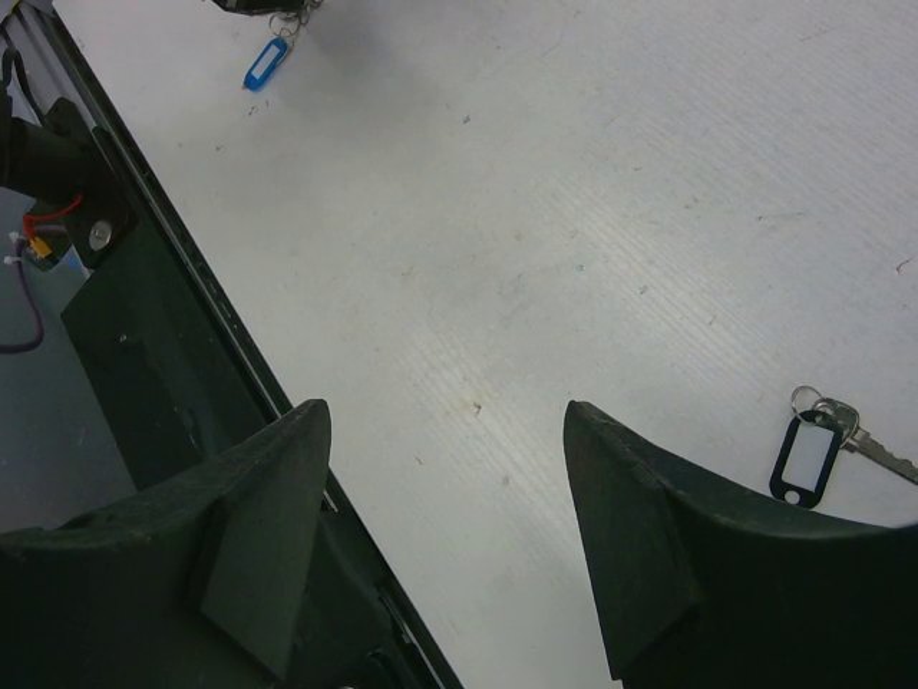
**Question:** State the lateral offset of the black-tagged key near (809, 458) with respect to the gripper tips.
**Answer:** 17.0 cm to the right

